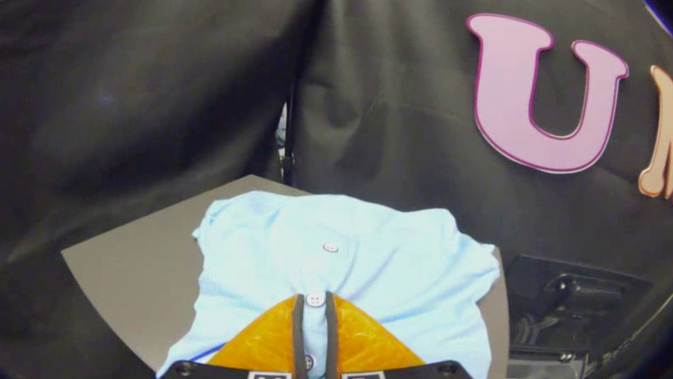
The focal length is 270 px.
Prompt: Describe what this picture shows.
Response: A gripper with orange fingers reaches toward a light blue buttoned garment lying on a grey surface, with black cloth and colourful letters behind it.

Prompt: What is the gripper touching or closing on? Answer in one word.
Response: Button

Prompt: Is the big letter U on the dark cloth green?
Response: No, it's pink.

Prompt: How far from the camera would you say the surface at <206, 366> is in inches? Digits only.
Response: 2.4

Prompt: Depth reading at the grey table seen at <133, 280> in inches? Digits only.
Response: 6.3

